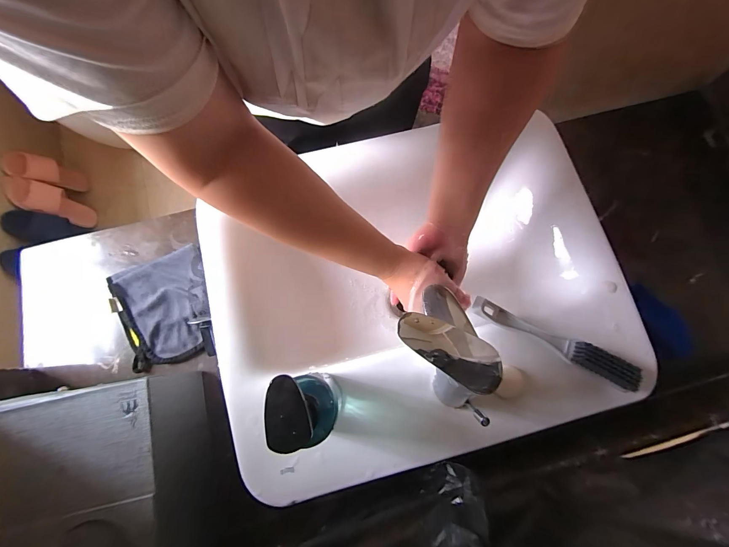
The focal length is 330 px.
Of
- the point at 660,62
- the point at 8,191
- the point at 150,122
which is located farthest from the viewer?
the point at 8,191

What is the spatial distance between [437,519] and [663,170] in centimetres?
68.8

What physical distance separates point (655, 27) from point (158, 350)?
1.06 meters

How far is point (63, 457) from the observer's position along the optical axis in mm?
355

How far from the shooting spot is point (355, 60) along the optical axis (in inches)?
8.96

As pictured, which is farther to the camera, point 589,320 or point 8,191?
point 8,191

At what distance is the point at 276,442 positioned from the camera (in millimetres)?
233

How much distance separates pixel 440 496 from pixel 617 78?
2.854 feet

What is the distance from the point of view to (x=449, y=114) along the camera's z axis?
353 mm

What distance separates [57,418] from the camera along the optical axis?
1.168 feet

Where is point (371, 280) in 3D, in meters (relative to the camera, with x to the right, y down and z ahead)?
(0.011, 0.013, 0.569)

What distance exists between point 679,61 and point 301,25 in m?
0.82

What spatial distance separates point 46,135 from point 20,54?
160.3 centimetres

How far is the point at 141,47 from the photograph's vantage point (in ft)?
0.58

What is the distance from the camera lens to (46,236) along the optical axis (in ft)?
3.57

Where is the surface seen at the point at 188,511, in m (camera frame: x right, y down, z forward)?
(-0.211, 0.286, 0.392)

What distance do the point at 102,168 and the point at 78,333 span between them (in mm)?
764

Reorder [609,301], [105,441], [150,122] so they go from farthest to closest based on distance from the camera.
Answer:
1. [609,301]
2. [105,441]
3. [150,122]

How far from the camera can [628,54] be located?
665 millimetres

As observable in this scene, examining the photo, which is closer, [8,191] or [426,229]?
[426,229]

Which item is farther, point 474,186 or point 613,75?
point 613,75

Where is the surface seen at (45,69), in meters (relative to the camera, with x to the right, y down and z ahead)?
(-0.169, -0.108, 0.173)

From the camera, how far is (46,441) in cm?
35.7
